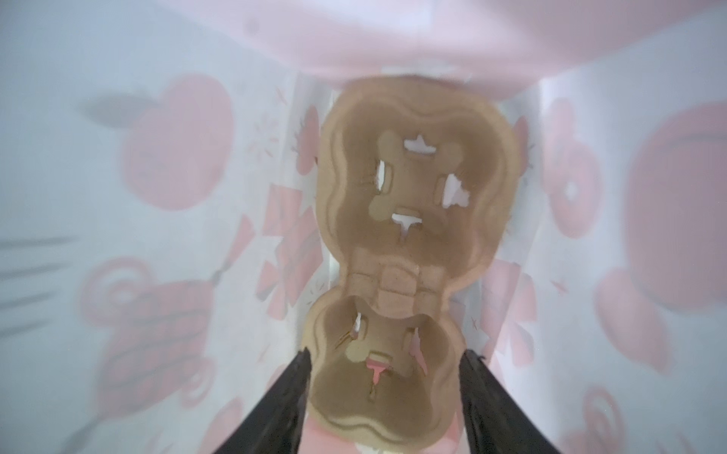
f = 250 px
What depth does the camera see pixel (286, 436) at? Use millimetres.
76 millimetres, roughly.
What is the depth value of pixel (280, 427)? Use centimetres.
Roughly 6.7 centimetres from the viewpoint.
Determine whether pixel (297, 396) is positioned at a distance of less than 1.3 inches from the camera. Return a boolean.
False
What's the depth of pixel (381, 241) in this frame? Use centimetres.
That's 15.8 centimetres.
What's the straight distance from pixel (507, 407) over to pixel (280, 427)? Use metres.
It comes to 0.060 metres.
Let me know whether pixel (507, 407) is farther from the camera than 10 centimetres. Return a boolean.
False
